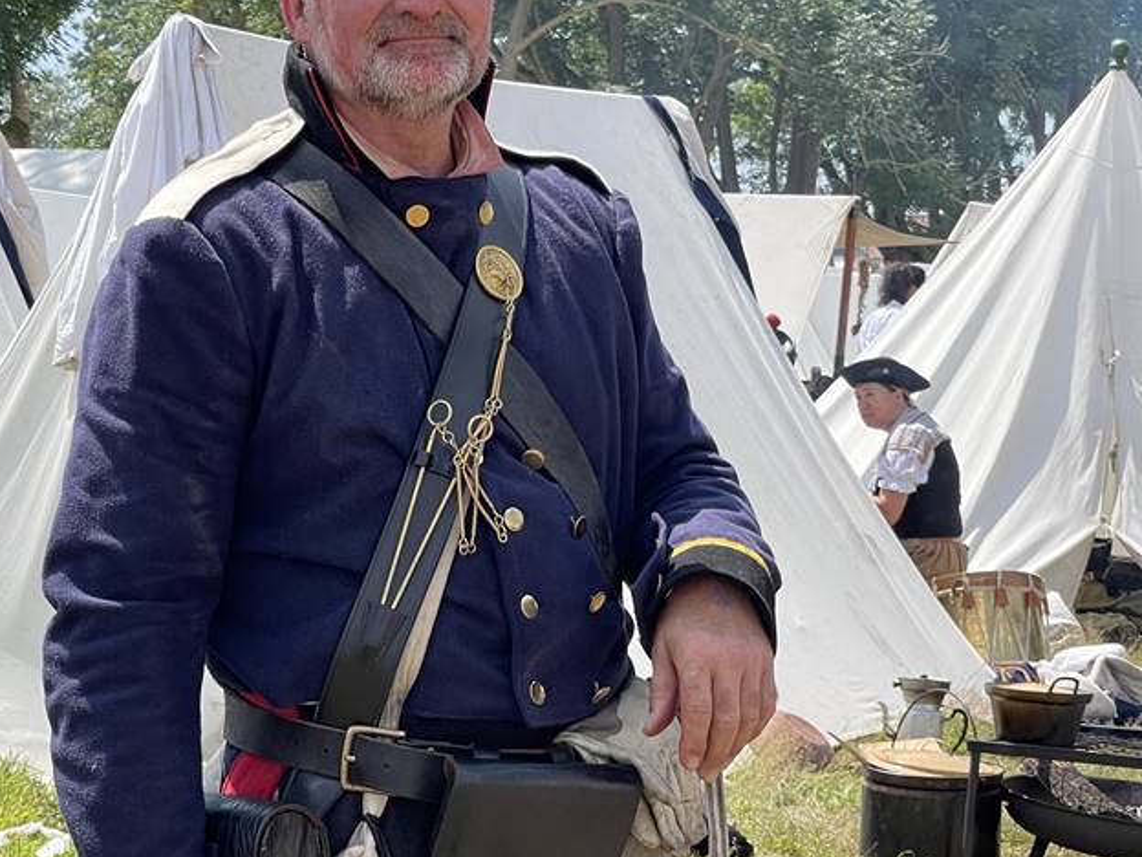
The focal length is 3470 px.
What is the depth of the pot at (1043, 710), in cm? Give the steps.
Endpoints: (990, 707), (1084, 710)
True size ≈ 22.7 cm
Size in the image = √((1084 − 990)² + (710 − 707)²) = 94 px
Distance from the camera = focal length × true size ÷ size in the image = 3470 × 22.7 ÷ 94 = 838.0 cm
